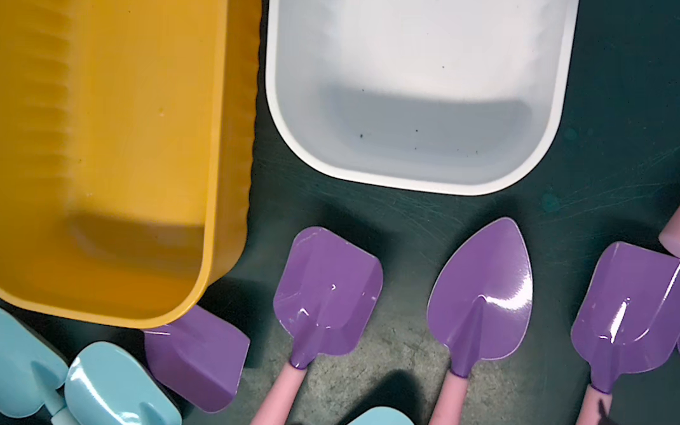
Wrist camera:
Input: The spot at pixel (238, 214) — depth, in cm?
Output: 31.3 centimeters
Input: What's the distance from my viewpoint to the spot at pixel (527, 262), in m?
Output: 0.270 meters
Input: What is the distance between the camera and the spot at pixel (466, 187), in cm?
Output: 22.6 centimeters
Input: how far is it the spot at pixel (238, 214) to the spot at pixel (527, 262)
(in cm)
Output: 19.8 centimeters
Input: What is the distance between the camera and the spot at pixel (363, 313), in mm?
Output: 301 millimeters
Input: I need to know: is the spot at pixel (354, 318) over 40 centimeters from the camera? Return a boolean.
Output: False
